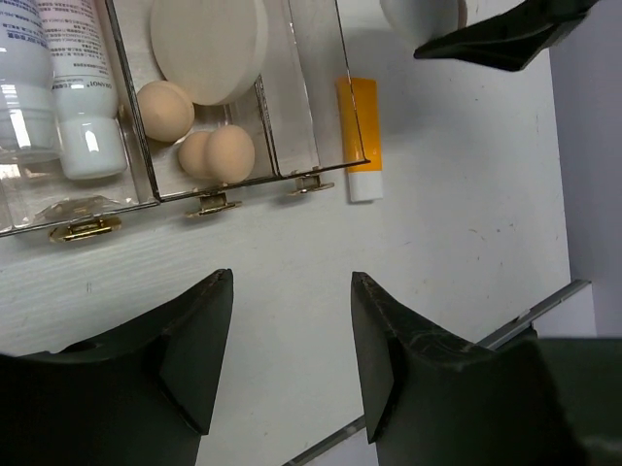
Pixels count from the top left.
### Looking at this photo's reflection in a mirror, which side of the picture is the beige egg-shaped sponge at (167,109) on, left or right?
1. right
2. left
1.

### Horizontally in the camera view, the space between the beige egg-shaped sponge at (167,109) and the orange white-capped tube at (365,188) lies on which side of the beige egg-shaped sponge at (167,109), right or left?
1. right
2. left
1.

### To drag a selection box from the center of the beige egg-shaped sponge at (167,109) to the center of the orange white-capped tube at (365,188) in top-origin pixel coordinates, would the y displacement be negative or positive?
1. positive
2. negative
1.

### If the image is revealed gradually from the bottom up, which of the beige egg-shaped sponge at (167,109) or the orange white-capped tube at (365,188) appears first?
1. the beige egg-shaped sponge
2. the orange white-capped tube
2.

